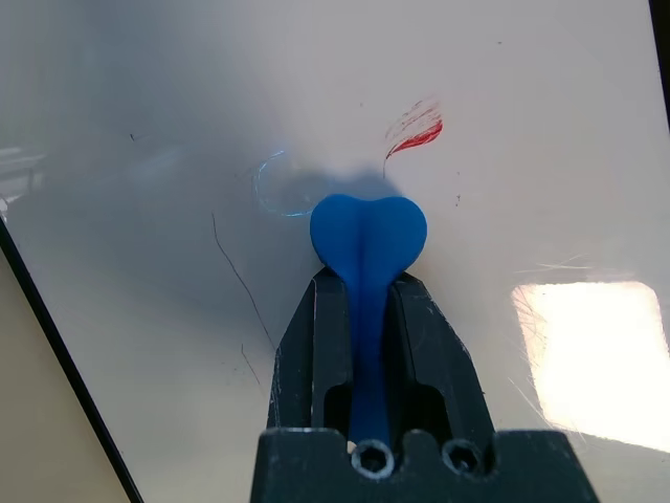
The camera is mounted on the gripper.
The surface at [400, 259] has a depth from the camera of 4 in.
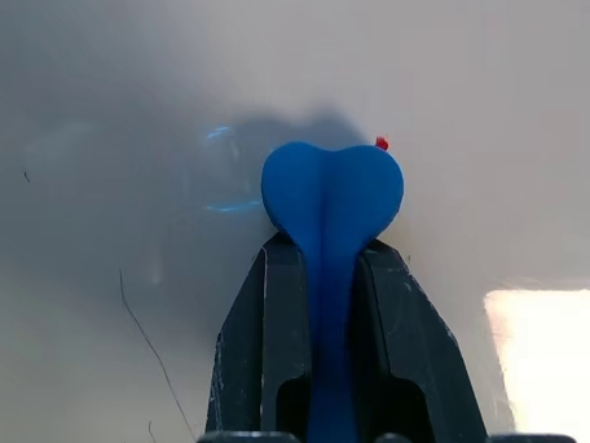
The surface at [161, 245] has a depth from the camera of 6 in.
